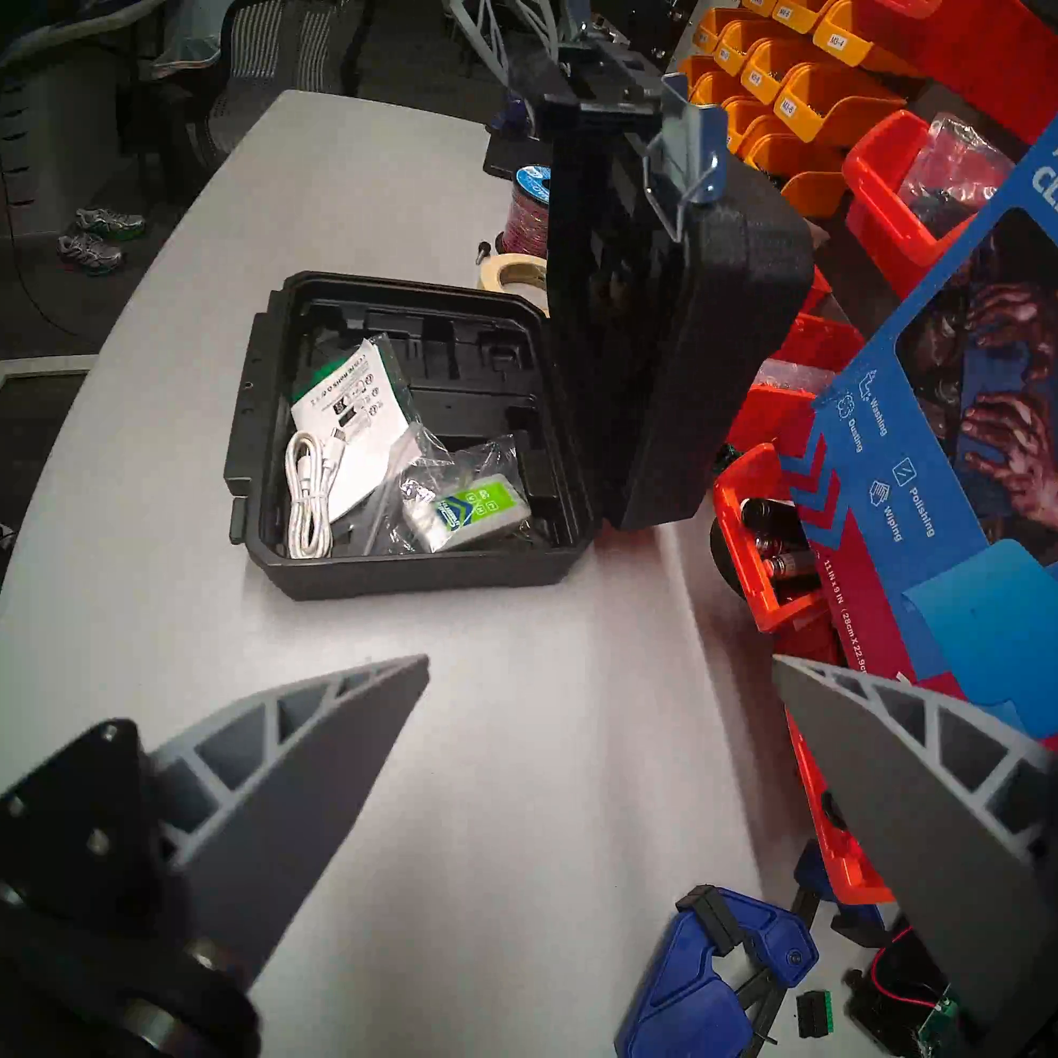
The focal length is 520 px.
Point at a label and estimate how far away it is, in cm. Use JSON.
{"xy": [470, 505], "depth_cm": 34.0}
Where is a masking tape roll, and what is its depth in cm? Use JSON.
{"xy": [499, 270], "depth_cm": 52.6}
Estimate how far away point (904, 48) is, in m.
0.302
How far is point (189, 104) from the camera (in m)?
1.088
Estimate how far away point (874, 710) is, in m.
0.076
